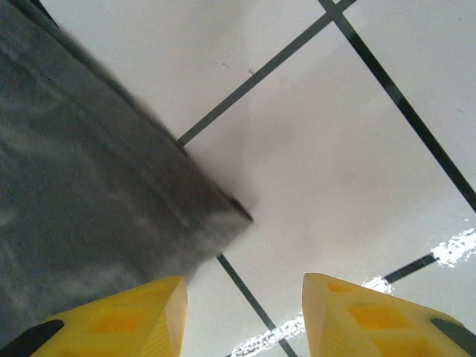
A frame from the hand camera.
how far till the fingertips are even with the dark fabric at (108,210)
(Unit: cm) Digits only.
5.9
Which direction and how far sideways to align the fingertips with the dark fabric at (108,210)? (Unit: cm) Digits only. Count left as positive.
6.8
